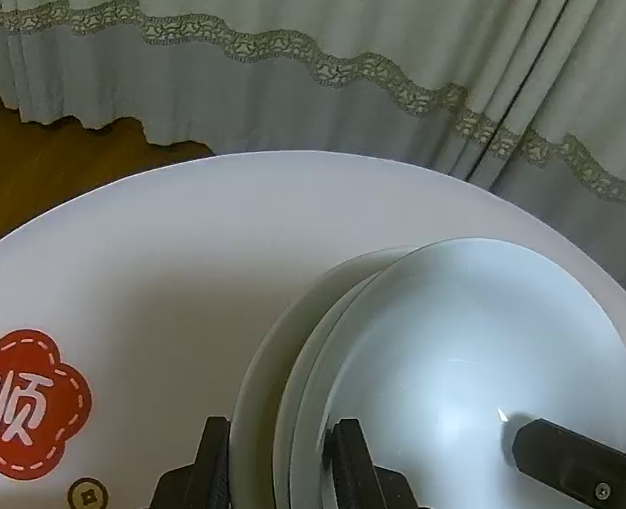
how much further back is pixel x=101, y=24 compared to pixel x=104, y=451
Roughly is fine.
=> 0.81 meters
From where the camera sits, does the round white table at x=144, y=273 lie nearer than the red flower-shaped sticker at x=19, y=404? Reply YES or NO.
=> NO
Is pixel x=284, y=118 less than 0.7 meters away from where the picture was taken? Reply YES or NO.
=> NO
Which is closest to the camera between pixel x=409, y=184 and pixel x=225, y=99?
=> pixel x=409, y=184
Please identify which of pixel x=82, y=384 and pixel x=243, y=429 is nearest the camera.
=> pixel x=243, y=429
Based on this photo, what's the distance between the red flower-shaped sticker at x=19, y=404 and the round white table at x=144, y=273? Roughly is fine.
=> 0.10 meters
